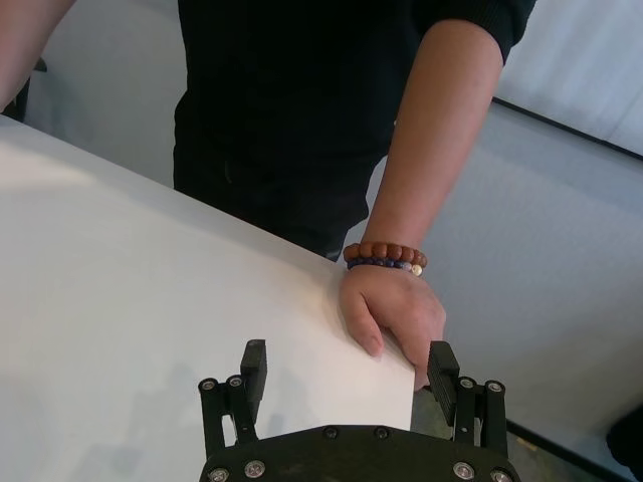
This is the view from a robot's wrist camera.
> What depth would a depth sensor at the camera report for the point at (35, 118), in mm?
I'd say 1634 mm.
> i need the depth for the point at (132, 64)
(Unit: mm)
Close to 1403 mm.
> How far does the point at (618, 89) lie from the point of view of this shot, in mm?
The camera is 998 mm from the point at (618, 89).
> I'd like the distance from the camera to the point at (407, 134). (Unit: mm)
368 mm from the camera.
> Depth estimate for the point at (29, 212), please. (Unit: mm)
Somewhere near 334 mm.
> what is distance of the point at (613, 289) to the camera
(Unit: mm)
Looks like 1157 mm.
